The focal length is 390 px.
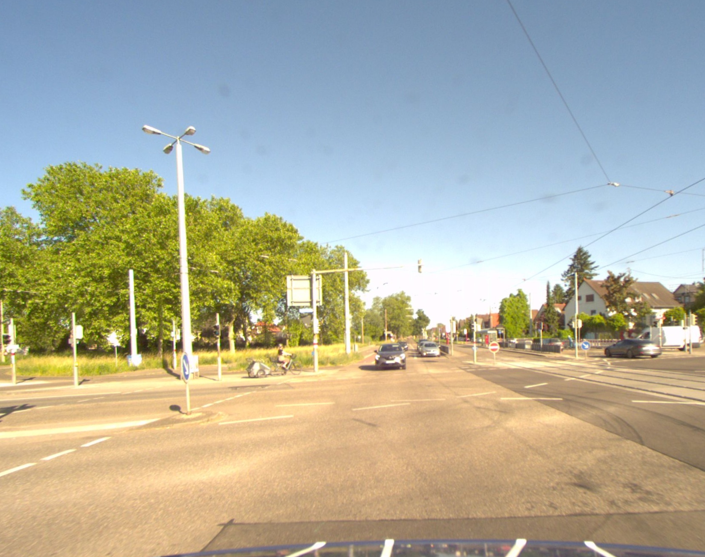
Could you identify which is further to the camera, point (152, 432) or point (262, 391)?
point (262, 391)

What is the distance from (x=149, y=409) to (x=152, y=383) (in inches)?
389

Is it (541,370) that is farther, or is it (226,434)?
(541,370)

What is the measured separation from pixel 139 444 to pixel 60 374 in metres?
28.0

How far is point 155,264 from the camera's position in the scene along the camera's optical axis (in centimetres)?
3429

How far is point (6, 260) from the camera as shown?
37.1m

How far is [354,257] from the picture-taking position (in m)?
66.7

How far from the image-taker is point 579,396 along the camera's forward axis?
10065 mm

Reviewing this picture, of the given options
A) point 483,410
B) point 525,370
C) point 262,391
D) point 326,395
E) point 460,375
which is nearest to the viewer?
point 483,410

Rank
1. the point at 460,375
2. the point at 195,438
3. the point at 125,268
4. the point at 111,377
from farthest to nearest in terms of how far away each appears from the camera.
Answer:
the point at 125,268 > the point at 111,377 > the point at 460,375 > the point at 195,438

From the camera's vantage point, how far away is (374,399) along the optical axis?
11.3 metres

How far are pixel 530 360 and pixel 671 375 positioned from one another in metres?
12.4

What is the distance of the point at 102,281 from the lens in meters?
38.3

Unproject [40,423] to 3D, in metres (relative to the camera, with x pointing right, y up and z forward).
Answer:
(-7.33, -3.48, 9.52)

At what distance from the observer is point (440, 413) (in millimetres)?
8507

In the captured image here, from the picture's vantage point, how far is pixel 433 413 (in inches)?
336

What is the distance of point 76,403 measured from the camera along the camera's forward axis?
13.5 metres

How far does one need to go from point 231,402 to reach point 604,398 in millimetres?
10670

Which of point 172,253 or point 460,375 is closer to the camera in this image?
point 460,375

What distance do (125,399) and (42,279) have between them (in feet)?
96.0

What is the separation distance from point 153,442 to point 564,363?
23.8 meters

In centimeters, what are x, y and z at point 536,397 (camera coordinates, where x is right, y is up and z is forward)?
(521, -332, 1015)

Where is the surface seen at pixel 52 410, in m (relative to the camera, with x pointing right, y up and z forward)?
(-8.81, -3.97, 11.96)
